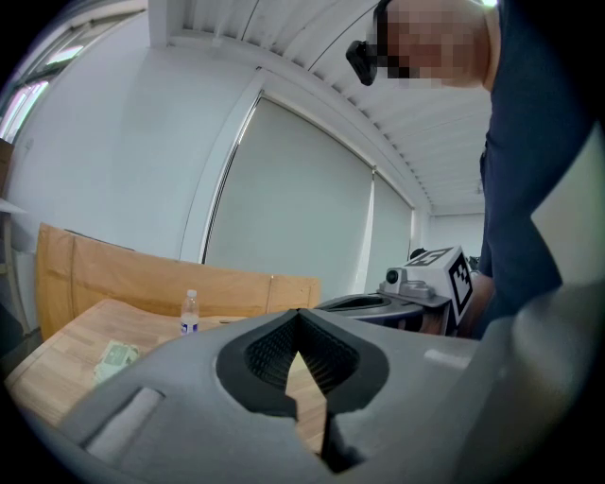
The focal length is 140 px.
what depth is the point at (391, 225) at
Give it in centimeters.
It's about 217 cm away.
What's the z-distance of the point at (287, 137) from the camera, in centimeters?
It's about 117 cm away.
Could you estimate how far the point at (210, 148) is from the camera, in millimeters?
695 mm from the camera.
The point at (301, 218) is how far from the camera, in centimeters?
124 cm from the camera.
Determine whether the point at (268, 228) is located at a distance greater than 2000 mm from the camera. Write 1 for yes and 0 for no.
0
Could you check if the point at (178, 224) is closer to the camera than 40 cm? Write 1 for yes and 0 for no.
0
